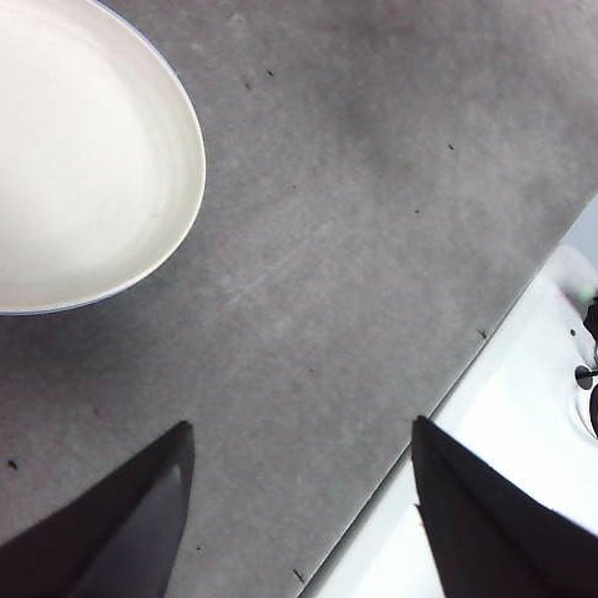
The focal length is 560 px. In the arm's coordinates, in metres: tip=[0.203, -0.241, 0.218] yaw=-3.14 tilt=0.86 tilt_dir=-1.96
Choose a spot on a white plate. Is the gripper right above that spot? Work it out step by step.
White plate: at (23, 148)
Going straight down, the gripper lands at: (148, 503)
Gap right in the picture ≈ -0.090 m
Gap up in the picture ≈ 0.174 m
Picture right, in the arm's axes = (cos(yaw), sin(yaw)) = (cos(-3.14), sin(-3.14)) = (-1.000, -0.002)
Picture up, in the arm's axes = (-sin(yaw), cos(yaw)) = (0.002, -1.000)
Move = gap right × picture right + gap up × picture up = -0.090 × (-1.000, -0.002) + 0.174 × (0.002, -1.000) = (0.090, -0.174) m
New position = tip + move = (0.203, -0.241) + (0.090, -0.174) = (0.293, -0.415) m
Length of the move = √(0.090² + (-0.174)²) = 0.196 m
Lined up (within 0.02 m)? 0.196 ≥ 0.02, so no
